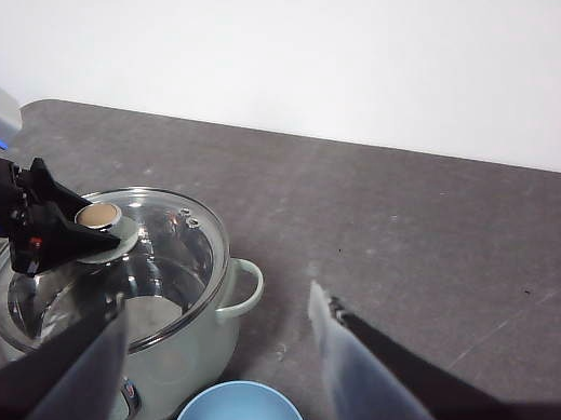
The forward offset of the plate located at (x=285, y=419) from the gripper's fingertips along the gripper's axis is 22.9 centimeters.
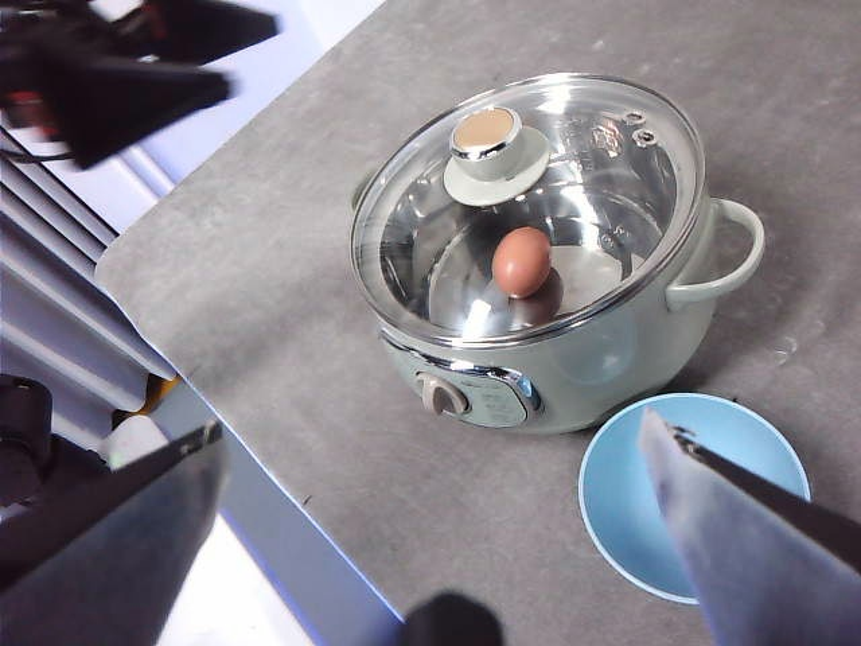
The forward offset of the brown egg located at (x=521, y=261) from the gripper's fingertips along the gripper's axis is 29.9 centimeters.
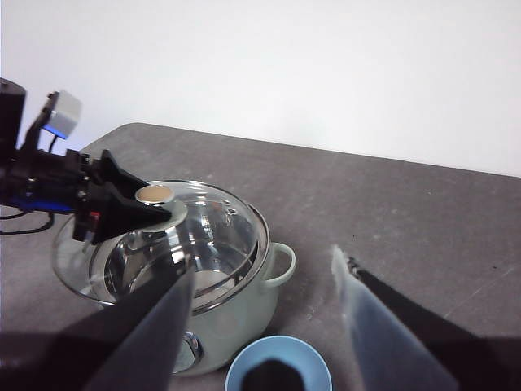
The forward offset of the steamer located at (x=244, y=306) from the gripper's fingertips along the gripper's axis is 24.1 centimeters.
